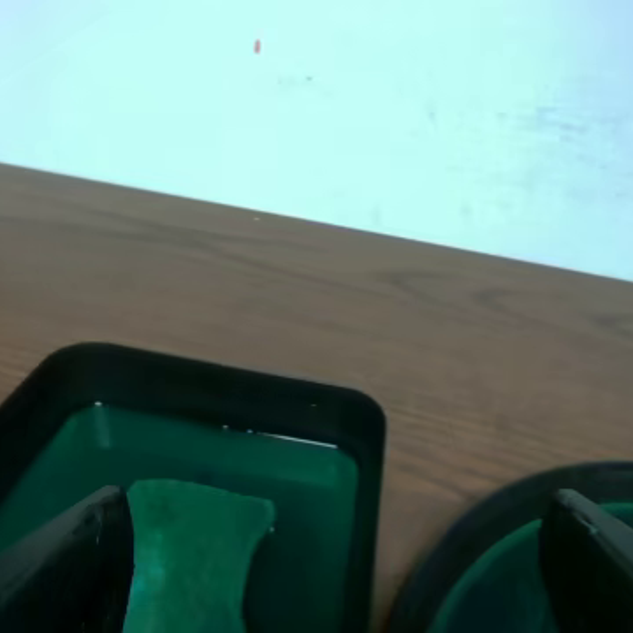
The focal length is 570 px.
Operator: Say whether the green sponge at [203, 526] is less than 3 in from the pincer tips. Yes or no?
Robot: no
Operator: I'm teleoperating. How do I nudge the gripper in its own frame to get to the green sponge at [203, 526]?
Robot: left by 2.2 in / down by 4.5 in / forward by 4.2 in
